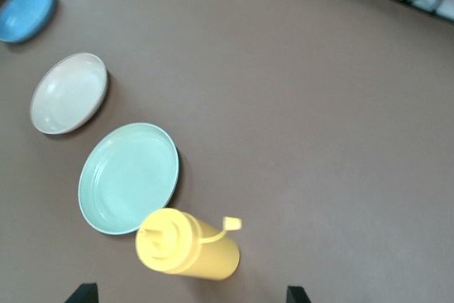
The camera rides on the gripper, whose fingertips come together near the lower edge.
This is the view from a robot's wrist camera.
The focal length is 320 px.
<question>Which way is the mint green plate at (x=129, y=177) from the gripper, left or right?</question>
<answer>left</answer>
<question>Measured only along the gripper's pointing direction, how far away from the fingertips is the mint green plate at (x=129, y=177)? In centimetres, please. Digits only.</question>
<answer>39.5</answer>
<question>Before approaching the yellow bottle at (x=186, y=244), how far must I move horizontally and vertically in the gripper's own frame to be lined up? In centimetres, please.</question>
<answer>1.7 left and 2.1 down</answer>
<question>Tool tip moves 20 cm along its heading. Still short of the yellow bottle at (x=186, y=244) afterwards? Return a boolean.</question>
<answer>False</answer>
